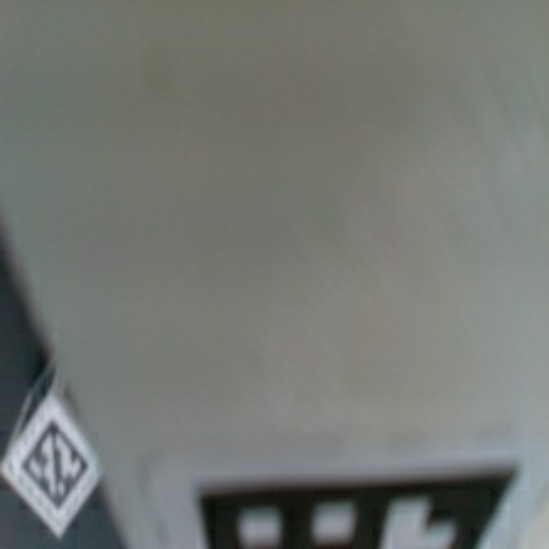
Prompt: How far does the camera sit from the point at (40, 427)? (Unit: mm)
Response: 165 mm

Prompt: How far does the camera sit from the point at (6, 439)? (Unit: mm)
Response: 196 mm

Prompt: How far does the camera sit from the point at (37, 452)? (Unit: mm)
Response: 167 mm

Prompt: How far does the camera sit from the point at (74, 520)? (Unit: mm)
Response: 212 mm

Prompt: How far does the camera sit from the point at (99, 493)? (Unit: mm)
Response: 210 mm

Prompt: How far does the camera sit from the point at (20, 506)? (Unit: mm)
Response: 207 mm

